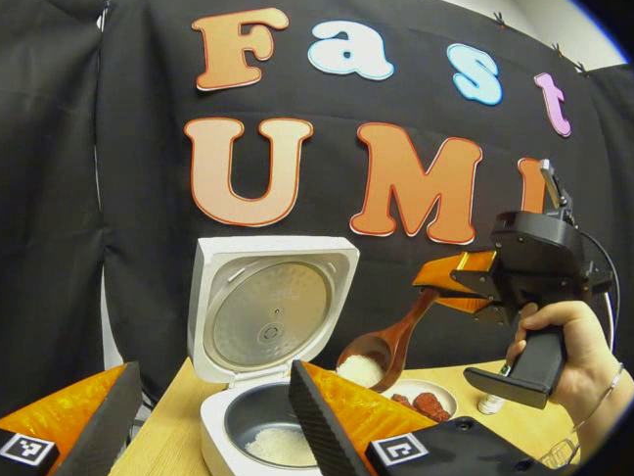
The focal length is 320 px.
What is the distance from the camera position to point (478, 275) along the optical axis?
24.2 cm

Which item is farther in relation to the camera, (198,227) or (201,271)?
(198,227)

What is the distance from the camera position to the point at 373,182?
78.6 centimetres

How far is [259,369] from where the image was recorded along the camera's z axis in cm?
42.4

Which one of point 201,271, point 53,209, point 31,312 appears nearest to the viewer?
point 201,271

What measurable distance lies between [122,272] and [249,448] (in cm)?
69.3

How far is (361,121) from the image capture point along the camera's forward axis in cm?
77.4

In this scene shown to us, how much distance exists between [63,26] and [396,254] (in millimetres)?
1208

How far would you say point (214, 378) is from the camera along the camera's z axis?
382 mm

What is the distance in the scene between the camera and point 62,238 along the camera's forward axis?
0.594m

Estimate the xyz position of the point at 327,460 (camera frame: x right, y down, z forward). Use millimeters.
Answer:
(12, 89, 87)

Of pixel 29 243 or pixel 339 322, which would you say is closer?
pixel 29 243

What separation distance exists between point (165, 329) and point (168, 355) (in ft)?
0.355

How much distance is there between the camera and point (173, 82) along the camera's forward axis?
2.445 feet

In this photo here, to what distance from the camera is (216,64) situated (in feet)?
2.411

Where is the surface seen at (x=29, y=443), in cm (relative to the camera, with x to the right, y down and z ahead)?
(-7.3, 7.0, 4.1)

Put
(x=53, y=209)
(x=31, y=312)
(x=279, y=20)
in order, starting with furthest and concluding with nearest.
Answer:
(x=279, y=20)
(x=53, y=209)
(x=31, y=312)

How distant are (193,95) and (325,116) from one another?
37.6 cm

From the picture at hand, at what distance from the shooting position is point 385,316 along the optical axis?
838 mm

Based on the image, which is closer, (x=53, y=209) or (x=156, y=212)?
(x=53, y=209)

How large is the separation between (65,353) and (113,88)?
91.6cm

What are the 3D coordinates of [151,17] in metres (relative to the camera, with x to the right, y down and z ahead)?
(-0.460, -0.861, 0.693)

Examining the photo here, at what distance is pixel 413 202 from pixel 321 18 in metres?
0.663
